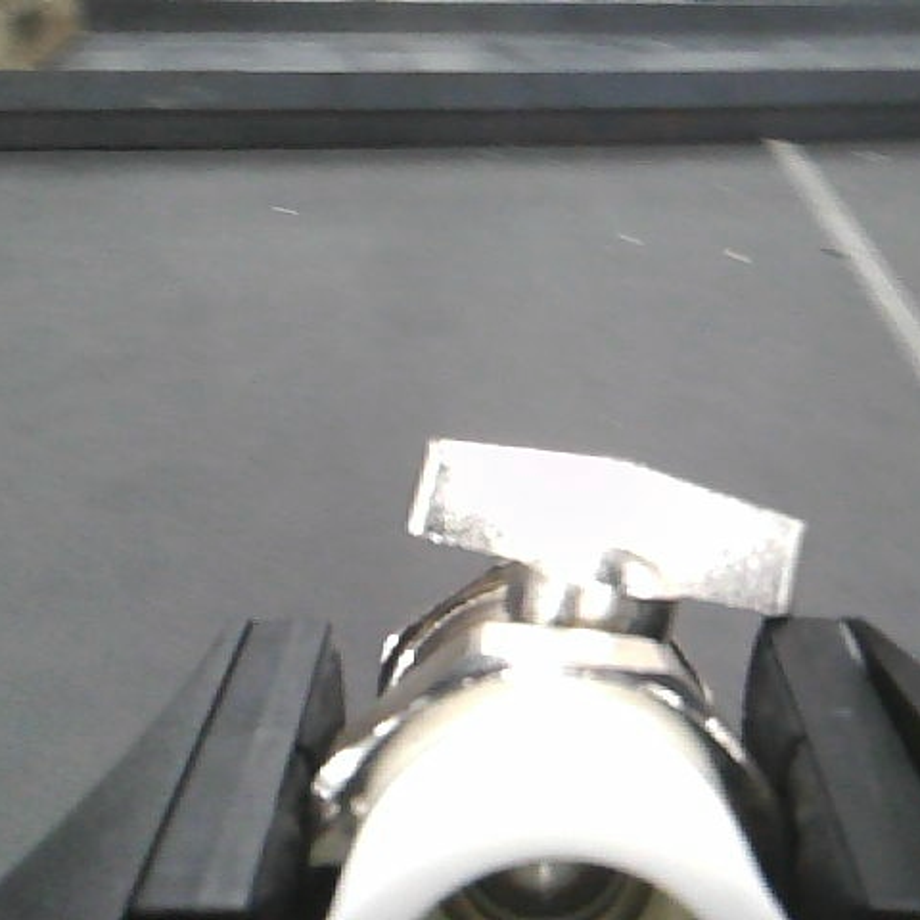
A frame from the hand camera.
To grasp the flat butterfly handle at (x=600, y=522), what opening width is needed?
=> 1.4 centimeters
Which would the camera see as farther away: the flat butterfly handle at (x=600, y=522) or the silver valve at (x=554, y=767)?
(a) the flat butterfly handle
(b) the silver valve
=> (a) the flat butterfly handle
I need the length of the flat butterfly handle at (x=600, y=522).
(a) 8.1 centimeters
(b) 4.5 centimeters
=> (b) 4.5 centimeters
